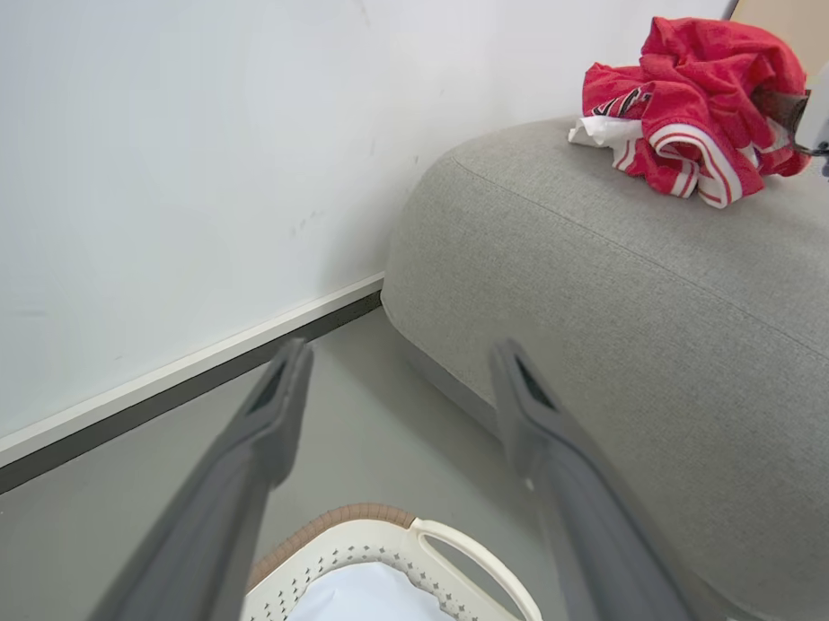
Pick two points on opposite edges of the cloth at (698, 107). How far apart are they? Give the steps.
Physical size ≈ 15.3 cm
Edges: (676, 195), (721, 21)
Size in pixels = √((721 - 676)² + (195 - 21)²) = 180 px
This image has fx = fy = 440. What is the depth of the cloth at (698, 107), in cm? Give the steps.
Distance = focal length × physical size / size in pixels = 440 × 15.3 / 180 = 37.4 cm
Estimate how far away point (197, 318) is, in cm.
51.1
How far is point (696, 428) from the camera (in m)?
0.34
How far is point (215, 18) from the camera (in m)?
0.35
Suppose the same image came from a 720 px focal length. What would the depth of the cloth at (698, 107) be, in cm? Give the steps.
Distance = focal length × physical size / size in pixels = 720 × 15.3 / 180 = 61.2 cm
